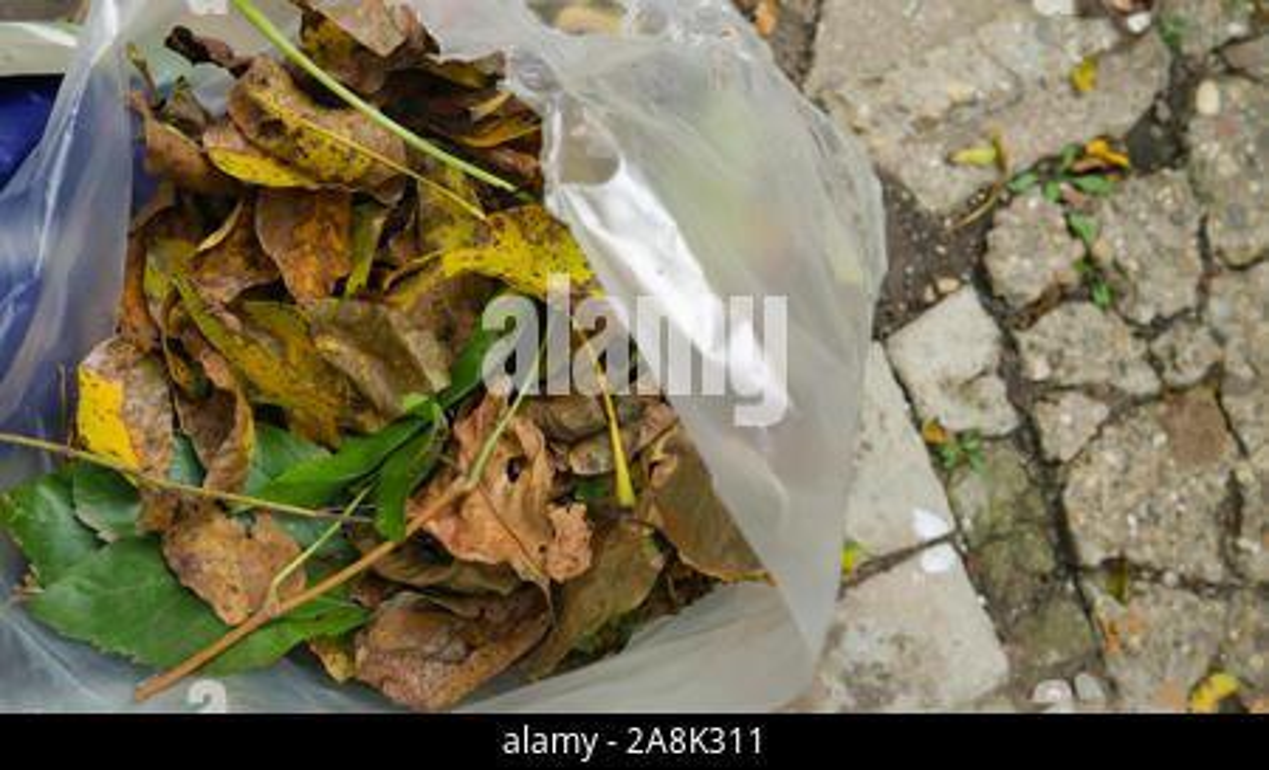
The thin twig seen at (x=300, y=599): how long (cm)? Tell me briefly. close to 12.9 centimetres
Please work out how wide the green stem seen at (x=506, y=418) is. Use cm. Tell me briefly. About 0.3 centimetres across.
